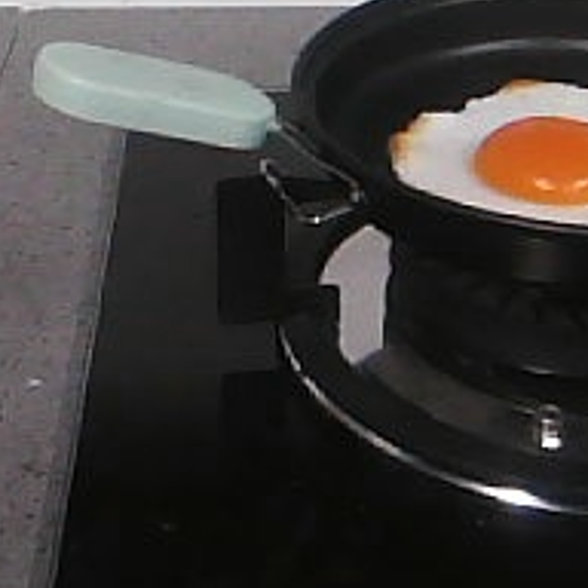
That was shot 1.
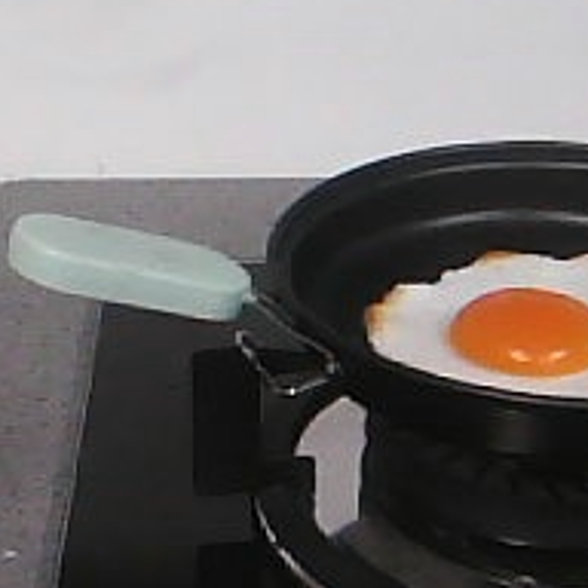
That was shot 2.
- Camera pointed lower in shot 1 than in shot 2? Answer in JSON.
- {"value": "yes"}
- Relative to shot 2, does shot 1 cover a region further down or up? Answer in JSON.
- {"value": "down"}
